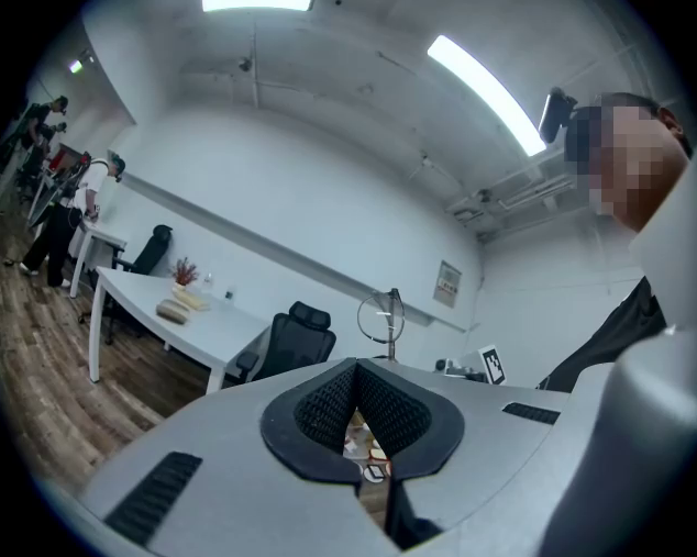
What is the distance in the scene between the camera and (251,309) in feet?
4.751

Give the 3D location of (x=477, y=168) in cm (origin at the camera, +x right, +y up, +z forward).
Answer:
(150.5, 129.3, 143.2)

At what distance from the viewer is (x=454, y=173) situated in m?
1.634

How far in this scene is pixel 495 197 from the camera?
1534 mm

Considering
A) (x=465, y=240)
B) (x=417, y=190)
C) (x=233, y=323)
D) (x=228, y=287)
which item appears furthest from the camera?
(x=465, y=240)

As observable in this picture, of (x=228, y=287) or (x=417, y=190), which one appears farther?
(x=417, y=190)

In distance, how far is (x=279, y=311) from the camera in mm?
1525

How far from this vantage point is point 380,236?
1.740m

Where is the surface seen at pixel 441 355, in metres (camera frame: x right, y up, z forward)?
(1.216, -1.016, 1.903)

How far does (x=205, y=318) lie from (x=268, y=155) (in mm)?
1717

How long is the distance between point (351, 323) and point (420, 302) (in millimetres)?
829

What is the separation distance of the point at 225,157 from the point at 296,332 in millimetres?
1978

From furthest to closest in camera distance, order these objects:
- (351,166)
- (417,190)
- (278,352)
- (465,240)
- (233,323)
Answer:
(465,240)
(417,190)
(351,166)
(278,352)
(233,323)

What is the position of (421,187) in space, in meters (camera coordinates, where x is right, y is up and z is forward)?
(1.003, 1.262, 2.012)

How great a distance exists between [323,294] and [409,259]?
102.8cm

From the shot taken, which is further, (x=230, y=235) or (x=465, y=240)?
(x=465, y=240)

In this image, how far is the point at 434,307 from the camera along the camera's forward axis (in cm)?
187.1

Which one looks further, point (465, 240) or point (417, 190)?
point (465, 240)

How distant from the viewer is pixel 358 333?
5.645ft

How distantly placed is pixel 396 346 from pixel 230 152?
291.1 cm

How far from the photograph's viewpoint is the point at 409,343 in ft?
6.089

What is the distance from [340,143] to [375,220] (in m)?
1.119

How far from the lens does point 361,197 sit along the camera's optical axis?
1724 millimetres
